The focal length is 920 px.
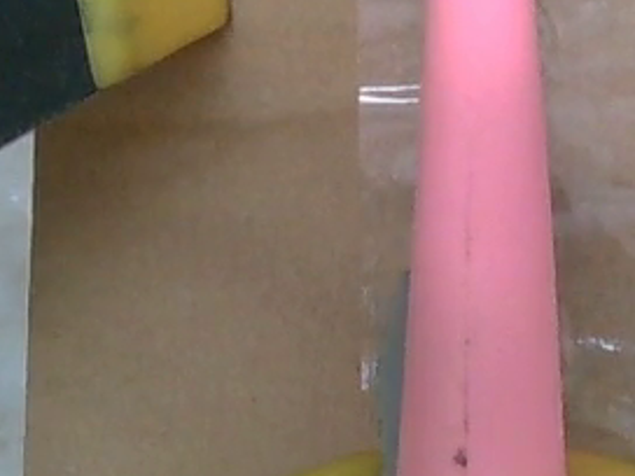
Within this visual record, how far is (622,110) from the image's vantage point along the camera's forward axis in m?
0.115

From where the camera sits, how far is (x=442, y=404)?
0.224ft

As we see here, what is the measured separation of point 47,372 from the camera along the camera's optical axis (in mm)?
122

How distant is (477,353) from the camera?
2.68 inches

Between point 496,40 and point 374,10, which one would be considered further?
point 374,10

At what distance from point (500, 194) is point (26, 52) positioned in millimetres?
48

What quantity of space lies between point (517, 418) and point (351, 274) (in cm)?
5.2

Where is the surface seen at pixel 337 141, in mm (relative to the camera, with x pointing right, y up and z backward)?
(3, 13, -120)

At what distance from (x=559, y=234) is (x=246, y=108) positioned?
44 millimetres

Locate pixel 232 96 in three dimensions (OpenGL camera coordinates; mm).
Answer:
(-11, 19, -123)

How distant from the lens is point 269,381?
117 millimetres

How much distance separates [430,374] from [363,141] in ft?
0.180

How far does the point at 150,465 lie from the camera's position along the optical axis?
0.118 meters

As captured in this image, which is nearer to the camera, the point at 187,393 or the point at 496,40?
the point at 496,40

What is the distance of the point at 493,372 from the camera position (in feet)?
0.222

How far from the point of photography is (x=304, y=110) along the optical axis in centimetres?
12.1

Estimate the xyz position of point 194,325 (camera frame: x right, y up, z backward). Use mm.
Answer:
(-15, -11, -120)

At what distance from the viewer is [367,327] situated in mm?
116

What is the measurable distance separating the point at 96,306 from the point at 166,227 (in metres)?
0.013

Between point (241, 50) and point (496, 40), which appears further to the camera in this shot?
point (241, 50)
